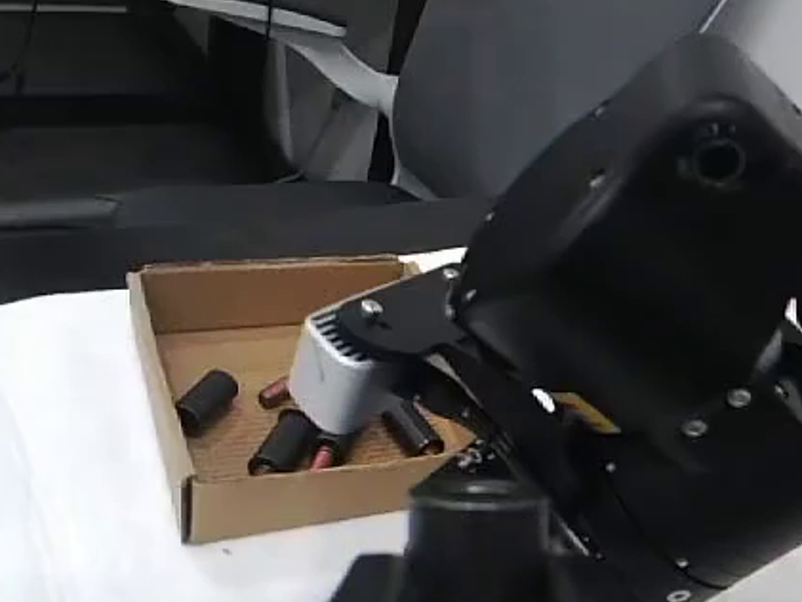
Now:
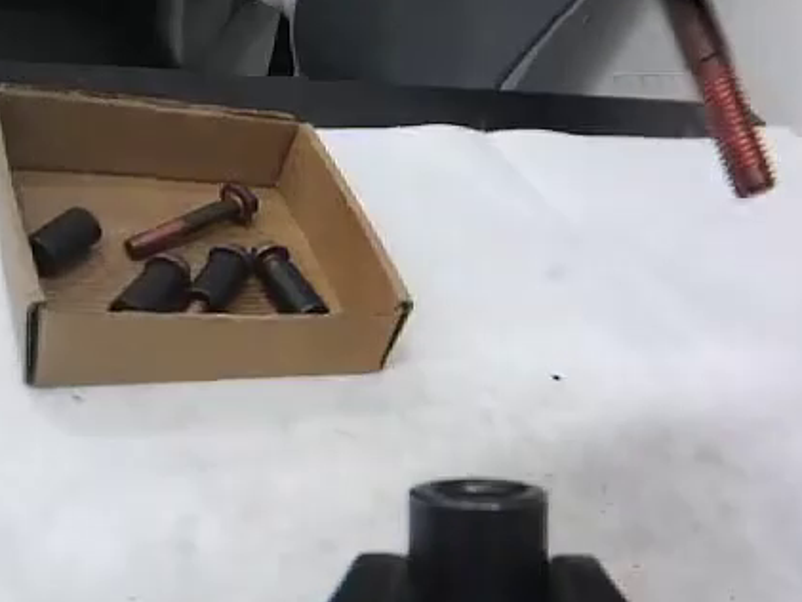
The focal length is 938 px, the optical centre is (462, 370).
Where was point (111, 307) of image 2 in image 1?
[251, 466]
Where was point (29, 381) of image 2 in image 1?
[186, 541]
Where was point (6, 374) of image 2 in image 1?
[166, 534]
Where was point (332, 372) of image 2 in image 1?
hidden
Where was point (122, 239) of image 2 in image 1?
[256, 391]
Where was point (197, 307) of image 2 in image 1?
[325, 455]
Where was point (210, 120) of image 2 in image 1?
[325, 270]
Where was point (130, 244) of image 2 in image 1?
[263, 396]
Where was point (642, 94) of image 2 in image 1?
hidden
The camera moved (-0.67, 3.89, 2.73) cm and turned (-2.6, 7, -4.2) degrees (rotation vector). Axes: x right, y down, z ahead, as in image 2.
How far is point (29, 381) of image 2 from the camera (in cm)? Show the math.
Match in image 1: (186, 541)
Lens distortion: small
Without the rotation = (186, 541) rotated by (2.6, -7, 4.2) degrees = (48, 478)
Parallax in y = 478 - 381 = 97 px
Pixels from centre = 478 - 370 = 108 px
Depth = (focal length * move down - pixels from centre * move ahead) / parallax = (938 * 3.89 - 108 * 2.73) / 97 = (3648.82 - 294.84) / 97 = 3353.98 / 97 = 34.6 cm
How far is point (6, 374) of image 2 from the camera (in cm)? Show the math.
Match in image 1: (166, 534)
Lens distortion: small
Without the rotation = (166, 534) rotated by (2.6, -7, 4.2) degrees = (26, 470)
Parallax in y = 470 - 374 = 96 px
Pixels from centre = 470 - 370 = 100 px
Depth = (focal length * move down - pixels from centre * move ahead) / parallax = (938 * 3.89 - 100 * 2.73) / 96 = (3648.82 - 273) / 96 = 3375.82 / 96 = 35.2 cm
